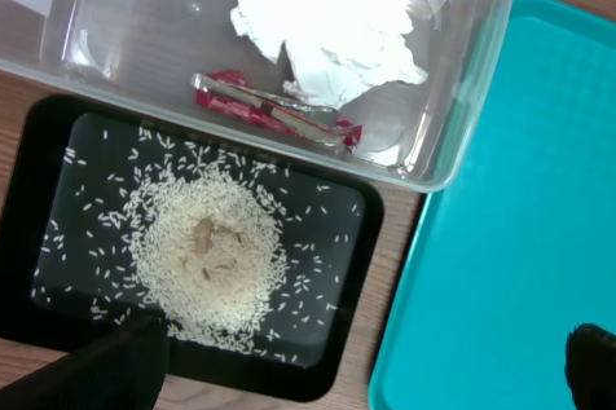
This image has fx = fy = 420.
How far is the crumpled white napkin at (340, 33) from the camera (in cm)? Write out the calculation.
Real span: about 13.1 cm
Opposite edges: (238, 33), (407, 33)
Apparent span = 407 - 238 = 169 px
Depth = focal length * real span / apparent span = 420 * 13.1 / 169 = 32.6 cm
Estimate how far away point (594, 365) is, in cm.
8.5
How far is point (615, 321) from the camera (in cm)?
40.7
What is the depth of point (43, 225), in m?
0.337
